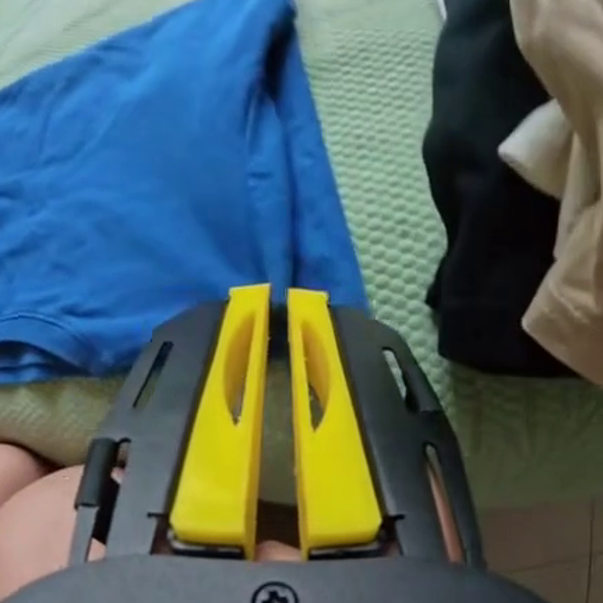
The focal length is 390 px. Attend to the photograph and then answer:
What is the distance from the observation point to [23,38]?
14.49 inches

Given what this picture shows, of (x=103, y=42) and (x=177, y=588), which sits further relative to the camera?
(x=103, y=42)

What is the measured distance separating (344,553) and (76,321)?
0.223 meters

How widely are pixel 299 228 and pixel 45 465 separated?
0.913 feet

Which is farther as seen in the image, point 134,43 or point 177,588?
point 134,43

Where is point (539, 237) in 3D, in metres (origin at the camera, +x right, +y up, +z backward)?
(0.081, 0.022, -0.117)

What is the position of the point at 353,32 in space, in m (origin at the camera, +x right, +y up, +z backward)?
(0.035, 0.172, -0.215)

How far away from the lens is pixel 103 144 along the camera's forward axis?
258mm

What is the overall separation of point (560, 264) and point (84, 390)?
25.5 centimetres

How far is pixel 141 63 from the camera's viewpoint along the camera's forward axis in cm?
27.0

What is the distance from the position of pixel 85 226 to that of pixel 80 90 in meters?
0.149

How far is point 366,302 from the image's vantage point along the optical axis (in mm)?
173

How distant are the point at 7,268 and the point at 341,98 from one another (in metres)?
0.280

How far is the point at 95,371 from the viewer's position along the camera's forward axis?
0.213 meters

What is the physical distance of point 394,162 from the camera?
0.621 ft

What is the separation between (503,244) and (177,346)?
10.8cm

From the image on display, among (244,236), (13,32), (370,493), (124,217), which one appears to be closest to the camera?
(370,493)

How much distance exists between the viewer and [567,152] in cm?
10.1

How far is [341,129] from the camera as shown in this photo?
8.03 inches

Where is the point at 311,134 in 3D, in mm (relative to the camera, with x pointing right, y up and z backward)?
(6, 93, -205)

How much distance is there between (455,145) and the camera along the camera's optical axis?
0.423 ft

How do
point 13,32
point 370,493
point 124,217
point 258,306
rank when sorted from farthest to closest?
point 13,32 → point 124,217 → point 258,306 → point 370,493

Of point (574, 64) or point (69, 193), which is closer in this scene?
point (574, 64)
